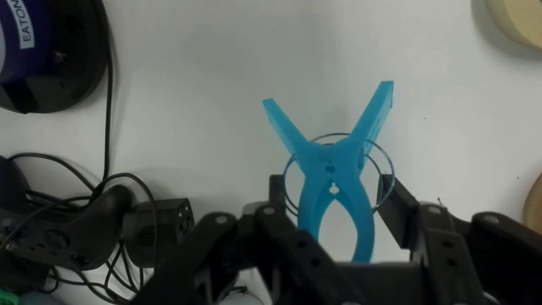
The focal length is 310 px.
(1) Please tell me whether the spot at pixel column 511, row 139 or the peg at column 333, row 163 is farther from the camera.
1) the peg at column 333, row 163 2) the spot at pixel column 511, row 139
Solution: 2) the spot at pixel column 511, row 139
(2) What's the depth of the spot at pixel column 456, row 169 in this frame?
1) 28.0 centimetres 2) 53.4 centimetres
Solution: 1) 28.0 centimetres
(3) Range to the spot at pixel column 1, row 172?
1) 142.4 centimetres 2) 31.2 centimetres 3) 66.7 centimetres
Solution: 2) 31.2 centimetres
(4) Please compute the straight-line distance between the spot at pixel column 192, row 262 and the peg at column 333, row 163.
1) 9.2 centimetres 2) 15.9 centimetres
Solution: 1) 9.2 centimetres
